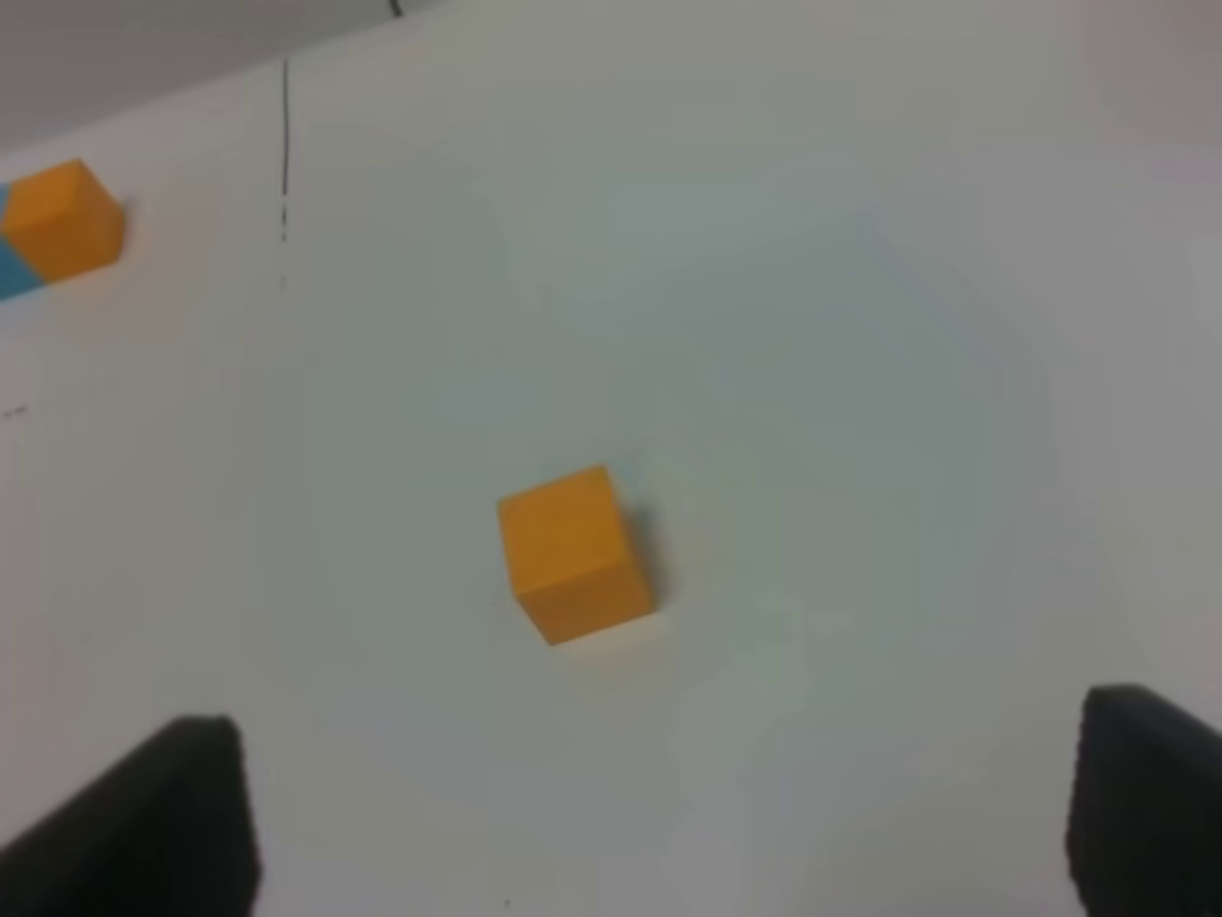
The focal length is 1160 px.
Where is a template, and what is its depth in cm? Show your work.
Position in the image: (63, 220)
Edge pixels: (36, 174), (70, 277)
Size in pixels = √((70 − 36)² + (277 − 174)²) = 108 px
True size ≈ 5.4 cm
Depth = focal length × true size / size in pixels = 1160 × 5.4 / 108 = 58.0 cm
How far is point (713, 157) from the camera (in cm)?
56.0
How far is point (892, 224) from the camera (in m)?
0.504
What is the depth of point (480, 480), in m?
0.466
